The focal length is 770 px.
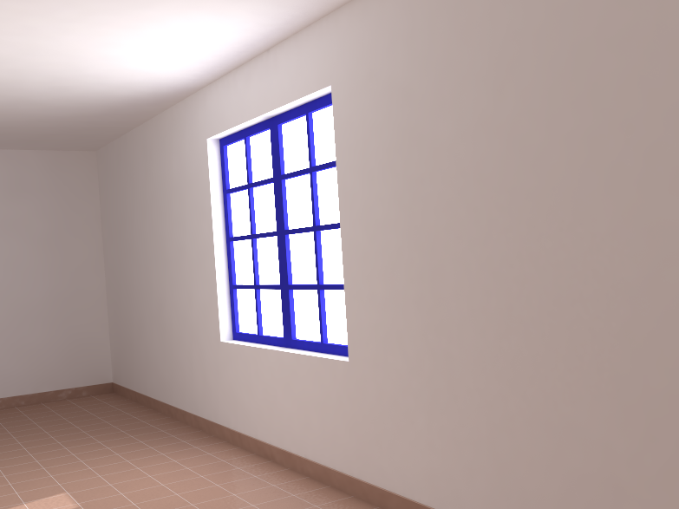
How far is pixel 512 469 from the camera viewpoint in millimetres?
2984

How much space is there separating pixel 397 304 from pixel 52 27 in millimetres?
2221

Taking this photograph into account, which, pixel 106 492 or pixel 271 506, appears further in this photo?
pixel 106 492

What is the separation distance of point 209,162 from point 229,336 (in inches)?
48.6

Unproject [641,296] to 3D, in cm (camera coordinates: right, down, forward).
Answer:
(96, 13, 244)

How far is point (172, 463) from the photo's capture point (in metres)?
4.92

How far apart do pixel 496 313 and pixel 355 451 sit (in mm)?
1357

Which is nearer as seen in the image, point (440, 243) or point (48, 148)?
point (440, 243)

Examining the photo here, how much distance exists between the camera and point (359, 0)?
3.72m

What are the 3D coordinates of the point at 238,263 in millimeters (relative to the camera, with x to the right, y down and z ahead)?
(-728, 63, 5538)

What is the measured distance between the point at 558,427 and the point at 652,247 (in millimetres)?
772

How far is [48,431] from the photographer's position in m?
6.20

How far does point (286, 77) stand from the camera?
4393 mm

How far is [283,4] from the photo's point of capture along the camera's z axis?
12.4 feet

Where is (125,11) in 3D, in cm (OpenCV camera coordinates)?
(-103, -117, 375)

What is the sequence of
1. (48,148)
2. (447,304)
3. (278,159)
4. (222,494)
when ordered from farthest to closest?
1. (48,148)
2. (278,159)
3. (222,494)
4. (447,304)

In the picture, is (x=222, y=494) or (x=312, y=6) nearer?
(x=312, y=6)

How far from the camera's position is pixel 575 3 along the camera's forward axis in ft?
8.56

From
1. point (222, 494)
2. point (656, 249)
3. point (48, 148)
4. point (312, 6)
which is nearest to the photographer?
point (656, 249)

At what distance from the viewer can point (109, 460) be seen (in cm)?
513

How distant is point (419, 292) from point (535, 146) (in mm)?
927

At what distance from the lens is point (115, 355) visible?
7.84 meters

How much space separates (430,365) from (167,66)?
2624 millimetres
